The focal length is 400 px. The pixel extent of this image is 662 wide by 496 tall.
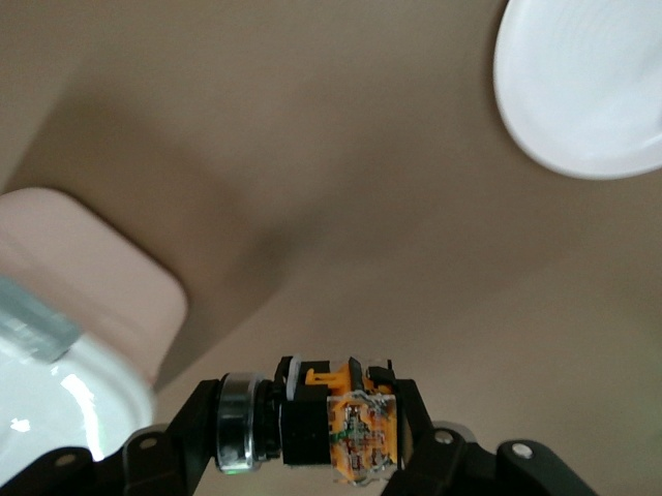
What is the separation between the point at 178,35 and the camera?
0.987 feet

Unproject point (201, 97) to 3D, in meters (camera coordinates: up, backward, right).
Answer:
(0.123, -0.322, -0.107)

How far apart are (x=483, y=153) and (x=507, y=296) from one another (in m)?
0.15

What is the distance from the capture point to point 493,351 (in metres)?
0.42

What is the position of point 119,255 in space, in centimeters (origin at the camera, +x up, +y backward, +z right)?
(-0.6, -37.2, -20.0)

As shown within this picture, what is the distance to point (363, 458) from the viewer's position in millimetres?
131

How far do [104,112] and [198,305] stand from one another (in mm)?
206

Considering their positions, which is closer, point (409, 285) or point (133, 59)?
point (133, 59)

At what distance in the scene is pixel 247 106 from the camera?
32.3cm

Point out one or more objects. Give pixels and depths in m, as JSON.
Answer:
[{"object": "orange switch", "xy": [341, 424], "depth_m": 0.131}]

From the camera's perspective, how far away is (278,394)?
0.447ft

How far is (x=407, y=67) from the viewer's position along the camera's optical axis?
0.30 m

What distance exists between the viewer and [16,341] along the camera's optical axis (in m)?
0.25

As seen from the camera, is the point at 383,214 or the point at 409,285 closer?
the point at 383,214

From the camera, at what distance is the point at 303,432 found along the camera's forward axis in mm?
131

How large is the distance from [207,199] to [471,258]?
9.83 inches

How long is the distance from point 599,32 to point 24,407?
0.48m

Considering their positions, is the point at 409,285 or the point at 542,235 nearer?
the point at 542,235
